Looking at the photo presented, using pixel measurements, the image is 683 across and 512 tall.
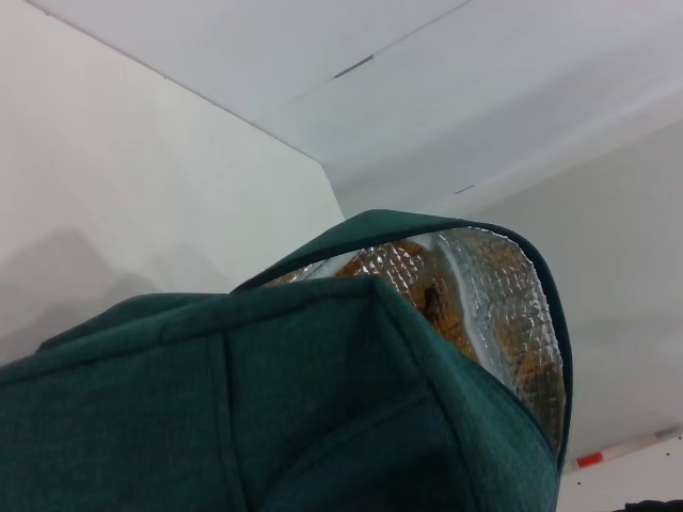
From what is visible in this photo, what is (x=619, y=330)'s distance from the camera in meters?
1.342

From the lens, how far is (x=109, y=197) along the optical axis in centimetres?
40.2

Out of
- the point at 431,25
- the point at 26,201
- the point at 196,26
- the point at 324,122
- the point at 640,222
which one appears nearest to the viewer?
the point at 26,201

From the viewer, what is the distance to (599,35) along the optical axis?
0.746 meters

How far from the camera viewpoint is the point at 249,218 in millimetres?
586

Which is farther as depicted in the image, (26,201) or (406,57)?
(406,57)

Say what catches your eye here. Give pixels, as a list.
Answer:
- bag (267, 416)

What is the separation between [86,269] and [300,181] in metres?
0.430

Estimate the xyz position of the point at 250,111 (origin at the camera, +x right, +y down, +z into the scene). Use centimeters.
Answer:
(-8.5, -14.8, 65.4)

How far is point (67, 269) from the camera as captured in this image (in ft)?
1.123

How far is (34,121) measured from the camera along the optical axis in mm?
367

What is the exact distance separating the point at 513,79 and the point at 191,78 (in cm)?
41.7

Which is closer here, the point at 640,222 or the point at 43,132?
the point at 43,132

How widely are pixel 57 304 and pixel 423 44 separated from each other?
44.3 cm

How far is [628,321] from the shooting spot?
52.62 inches

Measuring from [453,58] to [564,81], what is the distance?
9.68 inches

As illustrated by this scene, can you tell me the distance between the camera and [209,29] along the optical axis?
49.6 centimetres

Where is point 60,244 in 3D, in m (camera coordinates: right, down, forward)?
(-0.144, -0.007, 0.345)
